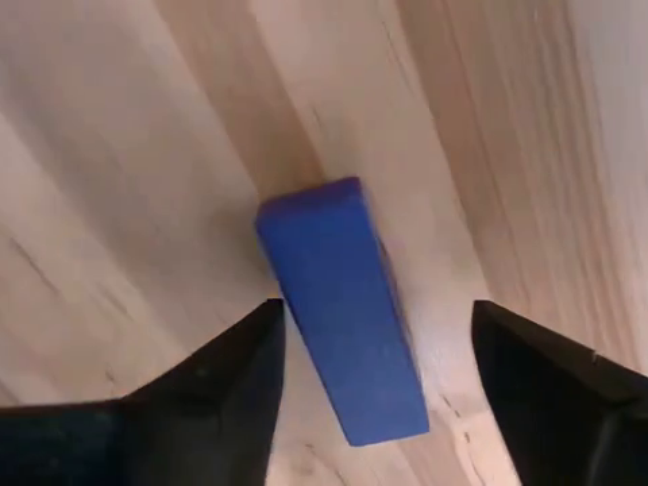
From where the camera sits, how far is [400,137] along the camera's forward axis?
0.325 feet

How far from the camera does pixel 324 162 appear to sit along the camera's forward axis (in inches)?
4.04

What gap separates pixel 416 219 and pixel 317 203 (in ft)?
0.087

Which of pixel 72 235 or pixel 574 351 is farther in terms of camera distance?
pixel 72 235

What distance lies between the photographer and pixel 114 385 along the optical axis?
137mm

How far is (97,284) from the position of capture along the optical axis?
0.397 feet

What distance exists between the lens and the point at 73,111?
0.100 m

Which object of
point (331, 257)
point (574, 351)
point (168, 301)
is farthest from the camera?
point (168, 301)

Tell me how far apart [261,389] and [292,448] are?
8.1 centimetres

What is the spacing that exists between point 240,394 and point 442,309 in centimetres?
6.9

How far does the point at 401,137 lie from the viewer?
0.099m

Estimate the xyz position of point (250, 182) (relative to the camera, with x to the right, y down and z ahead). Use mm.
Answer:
(-17, -14, 106)

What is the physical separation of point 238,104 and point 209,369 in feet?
0.189

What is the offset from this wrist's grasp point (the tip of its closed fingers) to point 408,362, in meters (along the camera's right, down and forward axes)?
(0.004, 0.012, 0.003)

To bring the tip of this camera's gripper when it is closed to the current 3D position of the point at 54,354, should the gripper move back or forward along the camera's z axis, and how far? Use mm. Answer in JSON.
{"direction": "forward", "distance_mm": 25}

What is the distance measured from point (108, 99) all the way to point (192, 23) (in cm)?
2.6

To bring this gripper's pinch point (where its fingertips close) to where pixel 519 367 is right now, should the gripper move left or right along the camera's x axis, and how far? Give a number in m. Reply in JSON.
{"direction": "right", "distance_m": 0.020}

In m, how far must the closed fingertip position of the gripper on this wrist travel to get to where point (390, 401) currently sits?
0.026

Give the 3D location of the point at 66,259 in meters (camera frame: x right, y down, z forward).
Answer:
(-0.067, 0.004, 0.118)

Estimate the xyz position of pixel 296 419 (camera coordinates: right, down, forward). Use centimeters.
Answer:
(-0.9, 5.7, 14.1)

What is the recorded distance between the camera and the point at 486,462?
14.8 centimetres

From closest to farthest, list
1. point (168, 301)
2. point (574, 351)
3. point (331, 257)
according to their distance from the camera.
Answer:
1. point (574, 351)
2. point (331, 257)
3. point (168, 301)

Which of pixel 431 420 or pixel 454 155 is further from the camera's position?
pixel 431 420

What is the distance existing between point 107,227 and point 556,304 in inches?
4.76

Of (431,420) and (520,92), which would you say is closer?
(520,92)

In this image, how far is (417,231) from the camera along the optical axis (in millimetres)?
110

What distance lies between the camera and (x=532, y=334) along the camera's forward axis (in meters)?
0.083
